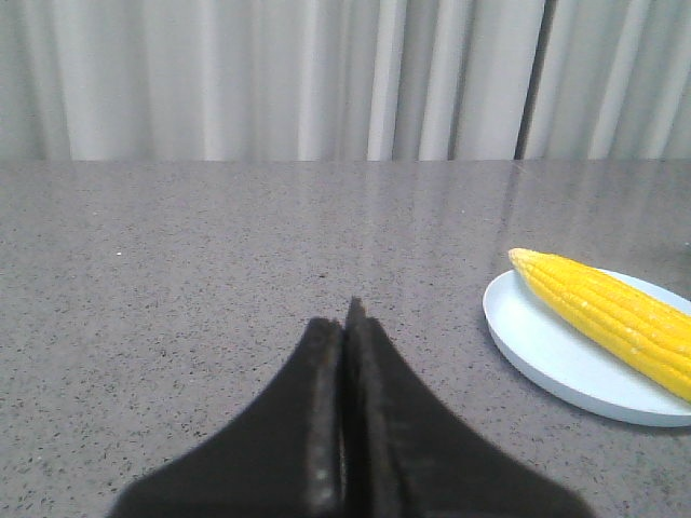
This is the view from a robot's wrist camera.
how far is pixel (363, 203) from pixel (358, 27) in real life 10.6 inches
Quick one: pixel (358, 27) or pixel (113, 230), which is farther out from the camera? pixel (358, 27)
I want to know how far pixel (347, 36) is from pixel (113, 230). 16.3 inches
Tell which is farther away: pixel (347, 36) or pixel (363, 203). pixel (347, 36)
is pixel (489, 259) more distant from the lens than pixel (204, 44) no
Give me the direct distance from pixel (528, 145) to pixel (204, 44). 20.5 inches
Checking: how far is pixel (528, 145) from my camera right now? 34.0 inches
